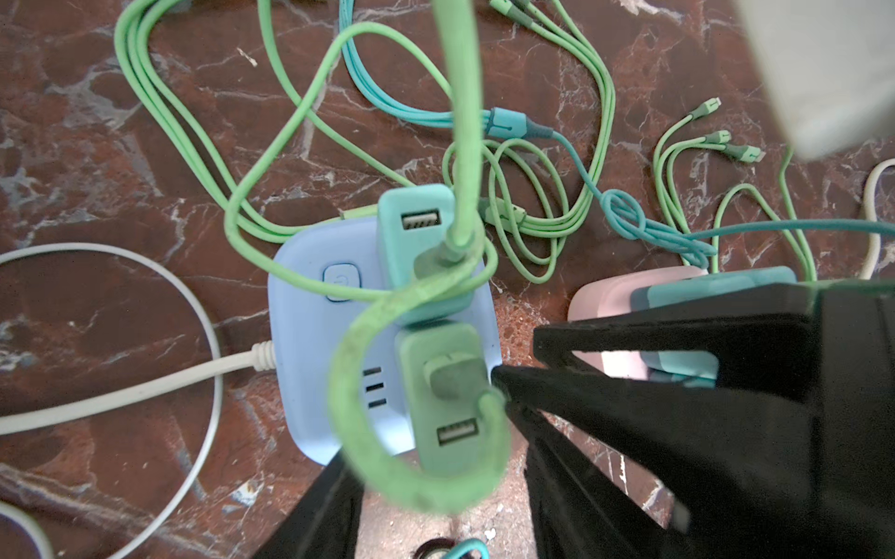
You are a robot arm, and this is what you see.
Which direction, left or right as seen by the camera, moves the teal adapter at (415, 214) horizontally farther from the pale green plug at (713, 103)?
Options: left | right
left
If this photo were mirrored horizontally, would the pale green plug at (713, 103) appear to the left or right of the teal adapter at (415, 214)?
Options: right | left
left
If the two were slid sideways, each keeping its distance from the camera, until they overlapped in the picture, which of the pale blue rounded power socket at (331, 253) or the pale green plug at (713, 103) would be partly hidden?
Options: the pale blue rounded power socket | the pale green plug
the pale green plug
